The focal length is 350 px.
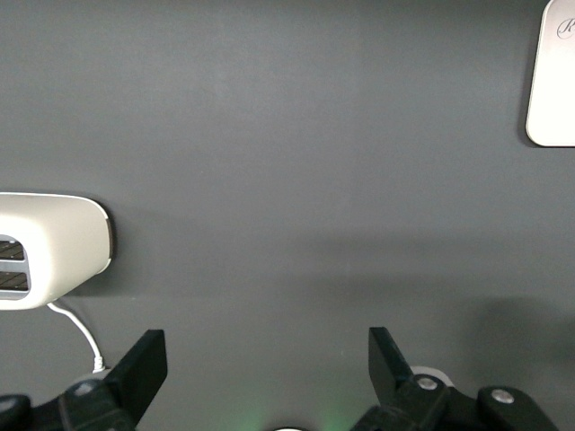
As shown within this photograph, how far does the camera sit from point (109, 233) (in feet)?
1.891

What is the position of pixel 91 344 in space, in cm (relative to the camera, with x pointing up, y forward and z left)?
(-23.0, 63.4, 36.6)

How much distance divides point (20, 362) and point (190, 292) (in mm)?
361

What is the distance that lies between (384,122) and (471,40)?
0.173 metres

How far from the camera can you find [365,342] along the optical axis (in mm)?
632

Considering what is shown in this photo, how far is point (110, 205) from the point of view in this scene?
0.583 metres

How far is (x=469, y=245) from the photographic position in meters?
0.590

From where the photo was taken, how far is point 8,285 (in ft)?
1.537

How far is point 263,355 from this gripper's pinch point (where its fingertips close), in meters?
0.514

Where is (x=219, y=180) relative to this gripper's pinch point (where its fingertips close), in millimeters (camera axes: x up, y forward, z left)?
(127, 407, 105)

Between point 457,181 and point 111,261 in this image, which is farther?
point 111,261

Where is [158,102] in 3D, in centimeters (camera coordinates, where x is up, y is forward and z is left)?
(18.4, 54.6, 20.8)

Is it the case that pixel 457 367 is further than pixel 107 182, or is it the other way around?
pixel 457 367

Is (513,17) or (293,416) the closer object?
(513,17)

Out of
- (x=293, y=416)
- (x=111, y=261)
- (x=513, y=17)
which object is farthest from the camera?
(x=293, y=416)

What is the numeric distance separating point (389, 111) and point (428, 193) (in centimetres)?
14.7

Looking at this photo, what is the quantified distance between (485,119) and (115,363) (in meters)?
0.774

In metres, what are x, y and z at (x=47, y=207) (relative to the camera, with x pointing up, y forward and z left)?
(0.016, 0.494, 0.348)

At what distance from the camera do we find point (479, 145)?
1.816ft

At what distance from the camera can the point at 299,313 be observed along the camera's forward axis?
62.1 centimetres

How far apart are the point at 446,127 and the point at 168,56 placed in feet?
1.465

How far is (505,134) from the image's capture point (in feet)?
1.801

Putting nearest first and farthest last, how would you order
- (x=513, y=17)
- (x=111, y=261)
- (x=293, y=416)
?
(x=513, y=17)
(x=111, y=261)
(x=293, y=416)

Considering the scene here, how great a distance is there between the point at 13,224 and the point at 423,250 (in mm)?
595

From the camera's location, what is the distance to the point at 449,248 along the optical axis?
0.591 metres

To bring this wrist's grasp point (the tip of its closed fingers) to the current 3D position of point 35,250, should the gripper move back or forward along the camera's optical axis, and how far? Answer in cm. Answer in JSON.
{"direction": "forward", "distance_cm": 26.9}

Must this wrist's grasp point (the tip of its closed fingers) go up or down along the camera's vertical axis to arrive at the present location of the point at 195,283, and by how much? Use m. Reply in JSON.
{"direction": "down", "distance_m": 0.050}
